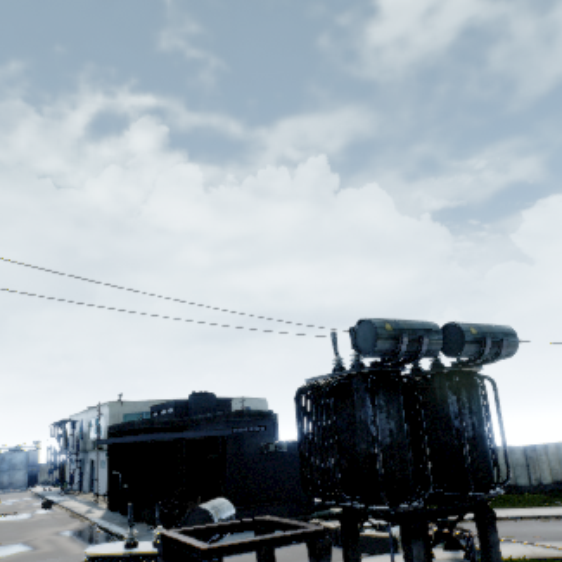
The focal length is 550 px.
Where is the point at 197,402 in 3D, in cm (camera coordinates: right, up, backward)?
(-680, -1022, -4519)

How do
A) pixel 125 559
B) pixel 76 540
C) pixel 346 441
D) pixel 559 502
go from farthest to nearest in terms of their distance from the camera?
pixel 559 502 → pixel 76 540 → pixel 125 559 → pixel 346 441

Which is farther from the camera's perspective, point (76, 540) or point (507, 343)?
point (76, 540)

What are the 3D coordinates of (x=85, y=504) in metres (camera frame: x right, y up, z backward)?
(-19.28, -22.37, -54.21)

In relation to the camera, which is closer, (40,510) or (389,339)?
(389,339)

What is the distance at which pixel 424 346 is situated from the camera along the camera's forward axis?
446 inches

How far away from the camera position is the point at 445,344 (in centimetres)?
1258

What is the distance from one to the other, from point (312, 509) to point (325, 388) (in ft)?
99.6

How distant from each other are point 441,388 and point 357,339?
2908mm

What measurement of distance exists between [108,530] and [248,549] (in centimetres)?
3255

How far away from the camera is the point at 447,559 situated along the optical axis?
74.6 feet

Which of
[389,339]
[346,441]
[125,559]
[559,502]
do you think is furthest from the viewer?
[559,502]

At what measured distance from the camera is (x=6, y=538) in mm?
36939

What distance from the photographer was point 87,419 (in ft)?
229

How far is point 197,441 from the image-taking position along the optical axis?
136ft

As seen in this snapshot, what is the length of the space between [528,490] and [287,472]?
17.6m

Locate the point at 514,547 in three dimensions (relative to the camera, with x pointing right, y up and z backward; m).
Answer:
(10.17, -11.76, -24.13)

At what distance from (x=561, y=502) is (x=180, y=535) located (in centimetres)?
3426

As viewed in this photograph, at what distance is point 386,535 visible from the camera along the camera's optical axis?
82.4ft

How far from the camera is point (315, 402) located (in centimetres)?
1221

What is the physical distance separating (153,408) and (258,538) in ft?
140

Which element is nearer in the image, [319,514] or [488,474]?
[488,474]

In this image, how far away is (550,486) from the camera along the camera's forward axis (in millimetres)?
41252
